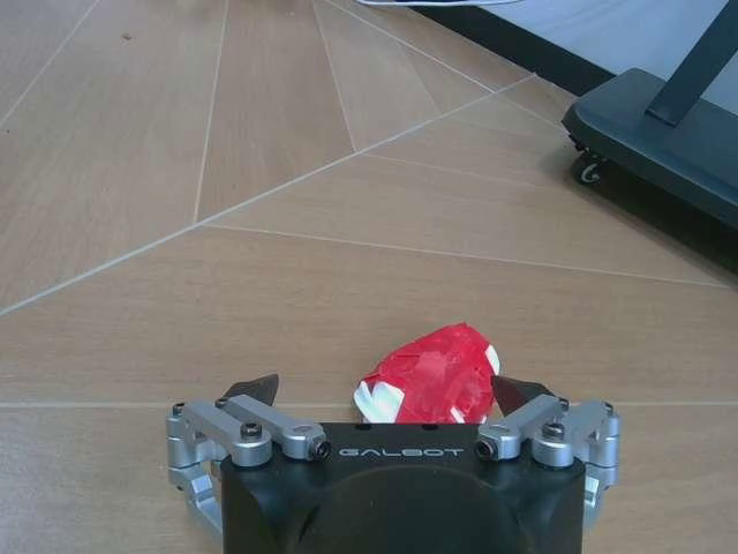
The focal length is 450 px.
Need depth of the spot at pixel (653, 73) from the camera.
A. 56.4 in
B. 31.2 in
B
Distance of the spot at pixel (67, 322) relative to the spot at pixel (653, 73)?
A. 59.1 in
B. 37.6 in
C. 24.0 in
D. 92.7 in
B
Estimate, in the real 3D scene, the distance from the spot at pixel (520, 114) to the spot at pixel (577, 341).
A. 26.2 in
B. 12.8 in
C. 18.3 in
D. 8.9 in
C
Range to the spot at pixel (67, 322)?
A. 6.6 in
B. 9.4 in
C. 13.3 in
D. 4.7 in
B
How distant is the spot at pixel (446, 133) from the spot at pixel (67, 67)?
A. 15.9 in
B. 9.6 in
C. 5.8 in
A
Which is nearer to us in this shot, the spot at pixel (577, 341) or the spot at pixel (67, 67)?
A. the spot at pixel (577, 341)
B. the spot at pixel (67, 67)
A
